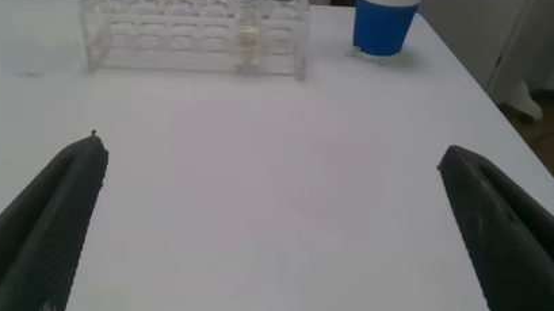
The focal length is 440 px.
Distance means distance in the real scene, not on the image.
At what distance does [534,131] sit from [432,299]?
167.4cm

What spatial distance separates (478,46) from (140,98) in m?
1.487

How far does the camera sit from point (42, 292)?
80mm

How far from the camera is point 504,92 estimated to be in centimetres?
176.1

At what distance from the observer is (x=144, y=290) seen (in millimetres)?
259

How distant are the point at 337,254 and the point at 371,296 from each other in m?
0.036

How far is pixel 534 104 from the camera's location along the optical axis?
1766mm

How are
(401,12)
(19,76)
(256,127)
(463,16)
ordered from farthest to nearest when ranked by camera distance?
1. (463,16)
2. (401,12)
3. (19,76)
4. (256,127)

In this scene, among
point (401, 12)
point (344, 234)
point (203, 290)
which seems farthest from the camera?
point (401, 12)

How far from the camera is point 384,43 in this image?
53.0cm

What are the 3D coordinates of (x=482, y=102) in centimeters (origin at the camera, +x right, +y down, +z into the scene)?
(21.4, -5.5, 48.3)

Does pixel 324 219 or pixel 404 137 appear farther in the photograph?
pixel 404 137

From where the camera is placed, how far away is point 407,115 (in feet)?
1.479

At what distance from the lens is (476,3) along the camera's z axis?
1553mm

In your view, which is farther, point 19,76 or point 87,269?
point 19,76

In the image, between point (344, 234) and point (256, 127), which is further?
point (256, 127)

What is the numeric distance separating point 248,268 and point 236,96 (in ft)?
0.714

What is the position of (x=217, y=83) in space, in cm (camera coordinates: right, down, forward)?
(-6.4, -7.7, 47.1)

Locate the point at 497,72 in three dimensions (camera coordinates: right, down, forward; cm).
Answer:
(77.2, -29.1, 163.1)

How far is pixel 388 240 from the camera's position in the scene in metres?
0.313

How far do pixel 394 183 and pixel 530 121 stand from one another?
5.456ft

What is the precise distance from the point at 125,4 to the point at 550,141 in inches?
64.72

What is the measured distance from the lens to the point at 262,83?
0.479 metres
